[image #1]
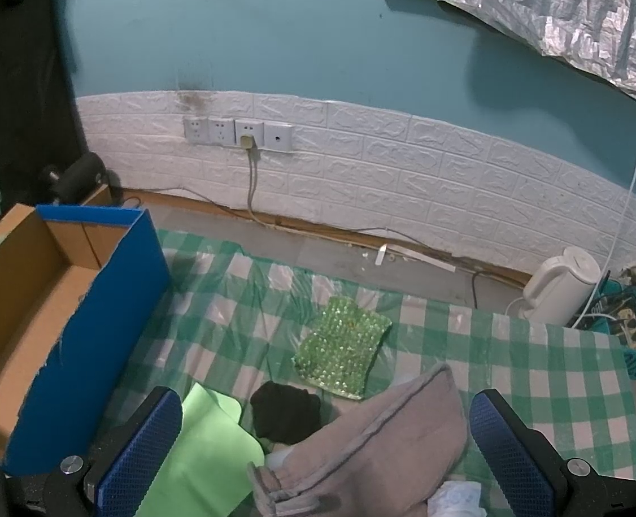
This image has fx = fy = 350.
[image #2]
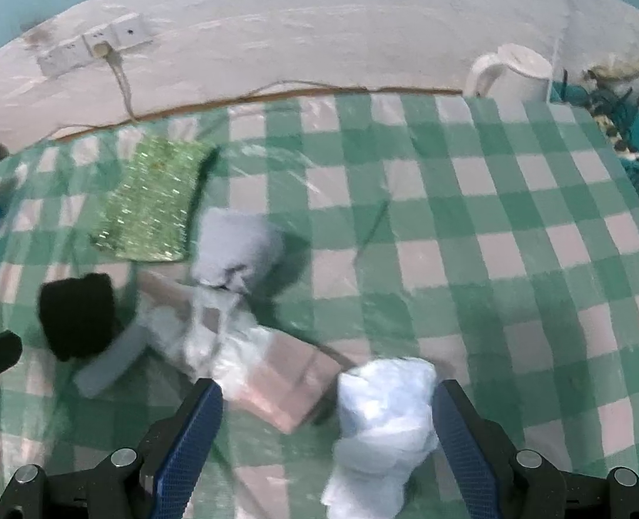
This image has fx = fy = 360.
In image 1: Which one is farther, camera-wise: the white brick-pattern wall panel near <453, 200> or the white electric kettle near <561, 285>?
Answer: The white brick-pattern wall panel
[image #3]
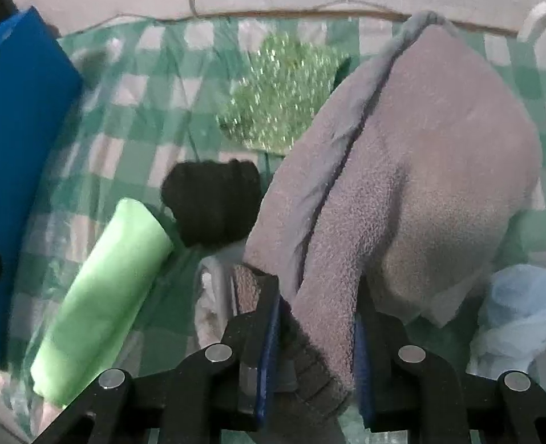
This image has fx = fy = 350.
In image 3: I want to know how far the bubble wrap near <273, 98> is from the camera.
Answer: 25.9 cm
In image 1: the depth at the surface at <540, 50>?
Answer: 47.8 cm
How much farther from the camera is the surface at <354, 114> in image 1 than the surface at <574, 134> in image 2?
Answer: 52.1 cm
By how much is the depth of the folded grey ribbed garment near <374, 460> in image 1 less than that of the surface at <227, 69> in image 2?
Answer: 53.7 cm
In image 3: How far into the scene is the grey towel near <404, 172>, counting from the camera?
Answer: 11.7 cm
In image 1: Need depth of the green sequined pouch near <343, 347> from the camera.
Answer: 36.1 cm
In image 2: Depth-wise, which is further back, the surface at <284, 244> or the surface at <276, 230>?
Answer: The surface at <284, 244>
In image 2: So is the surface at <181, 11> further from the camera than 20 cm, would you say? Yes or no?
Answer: Yes
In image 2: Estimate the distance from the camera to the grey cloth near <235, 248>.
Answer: 19.9 cm
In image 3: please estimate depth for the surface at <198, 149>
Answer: 26.3 cm
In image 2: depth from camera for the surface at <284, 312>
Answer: 22.7 cm
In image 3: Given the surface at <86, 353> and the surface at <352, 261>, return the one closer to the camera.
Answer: The surface at <352, 261>
